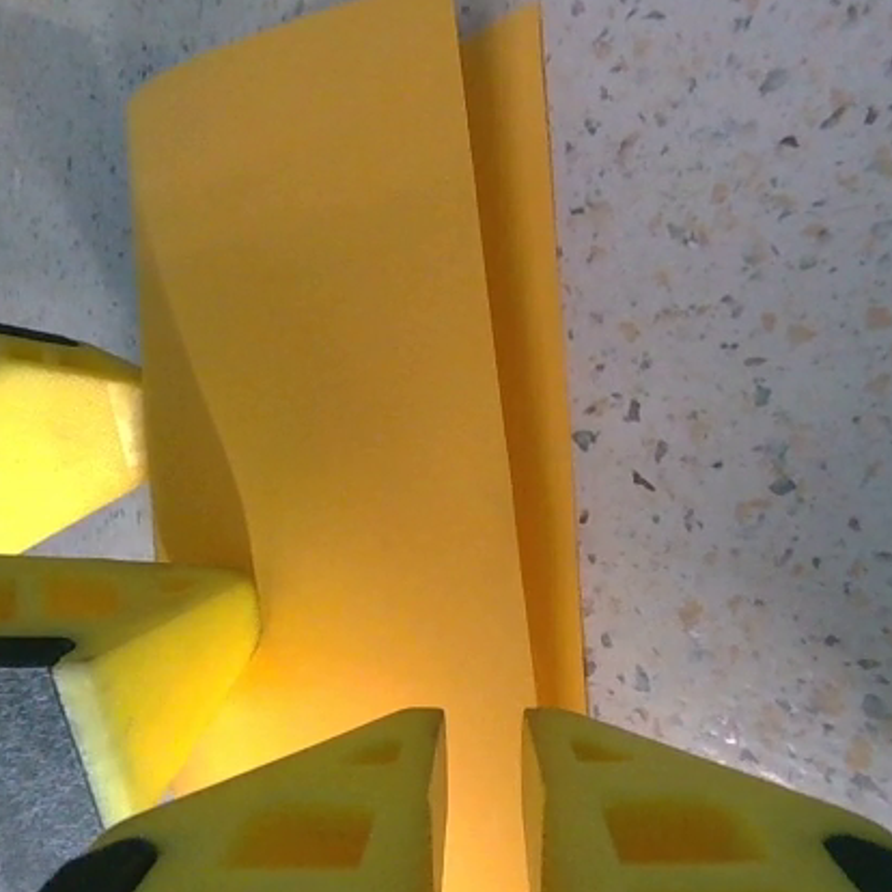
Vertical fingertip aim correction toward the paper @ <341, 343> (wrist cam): up
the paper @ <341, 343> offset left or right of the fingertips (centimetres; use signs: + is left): +2
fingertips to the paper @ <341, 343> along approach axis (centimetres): 7
